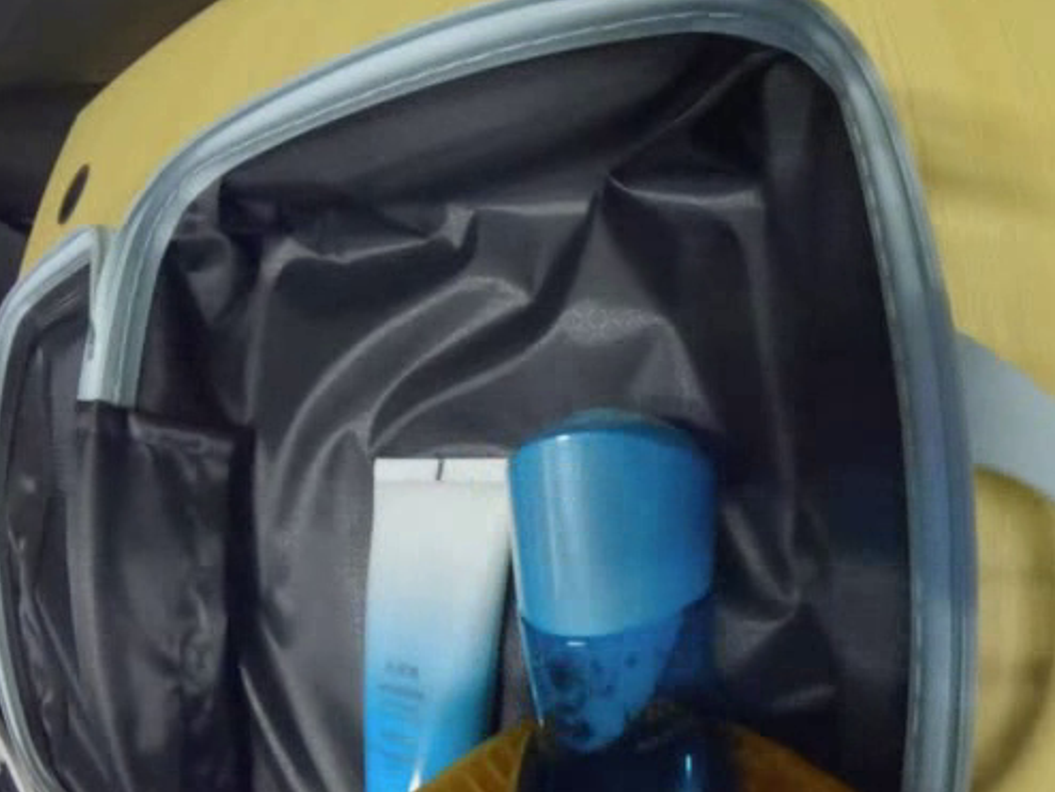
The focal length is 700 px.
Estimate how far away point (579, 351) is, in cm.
15.9
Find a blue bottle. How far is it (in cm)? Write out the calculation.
Location: (609, 472)
Endpoints: (530, 678), (710, 678)
Apparent size = 710 - 530 = 180 px
Physical size ≈ 3.4 cm
Depth = focal length * physical size / apparent size = 700 * 3.4 / 180 = 13.2 cm
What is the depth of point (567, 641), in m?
0.123
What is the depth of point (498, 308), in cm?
17.0
